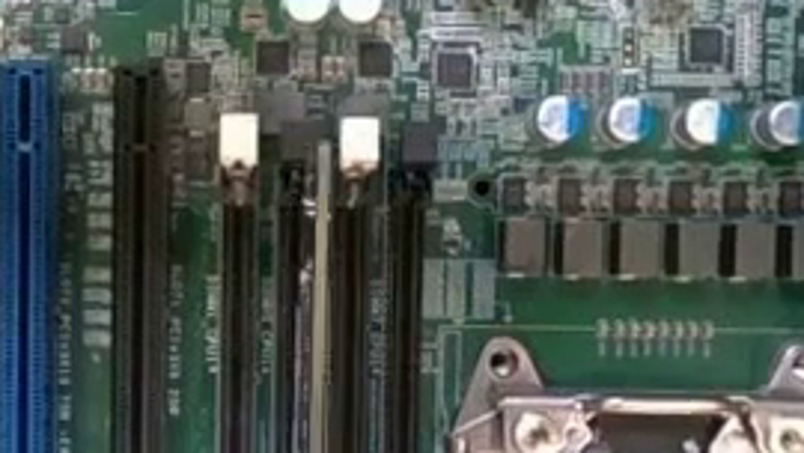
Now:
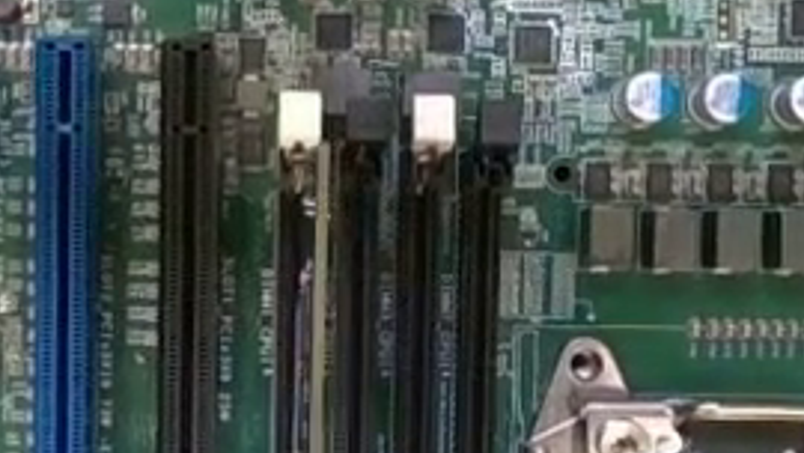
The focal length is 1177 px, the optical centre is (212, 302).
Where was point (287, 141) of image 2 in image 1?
[227, 159]
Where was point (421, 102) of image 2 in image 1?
[347, 124]
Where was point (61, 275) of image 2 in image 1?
[22, 281]
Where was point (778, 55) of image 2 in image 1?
[678, 80]
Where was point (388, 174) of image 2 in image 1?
[319, 189]
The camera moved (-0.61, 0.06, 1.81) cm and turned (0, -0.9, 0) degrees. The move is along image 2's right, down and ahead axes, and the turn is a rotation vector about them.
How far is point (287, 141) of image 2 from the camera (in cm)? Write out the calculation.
Match in image 1: (227, 159)
Lens distortion: small
With the camera's turn undone = (227, 159) rotated by (0, 0.9, 0) degrees = (245, 159)
Disparity in x = 245 - 287 = -42 px
Pixels from centre = 245 - 212 = 33 px
Depth = (focal length * move right - pixels from centre * move ahead) / disparity = (1177 * (-0.61) - 33 * 1.81) / (-42) = (-717.97 - 59.73) / (-42) = -777.7 / (-42) = 18.5 cm
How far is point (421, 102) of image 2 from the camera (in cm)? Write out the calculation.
Match in image 1: (347, 124)
Lens distortion: small
With the camera's turn undone = (347, 124) rotated by (0, 0.9, 0) degrees = (366, 124)
Disparity in x = 366 - 421 = -55 px
Pixels from centre = 366 - 212 = 154 px
Depth = (focal length * move right - pixels from centre * move ahead) / disparity = (1177 * (-0.61) - 154 * 1.81) / (-55) = (-717.97 - 278.74) / (-55) = -996.71 / (-55) = 18.1 cm
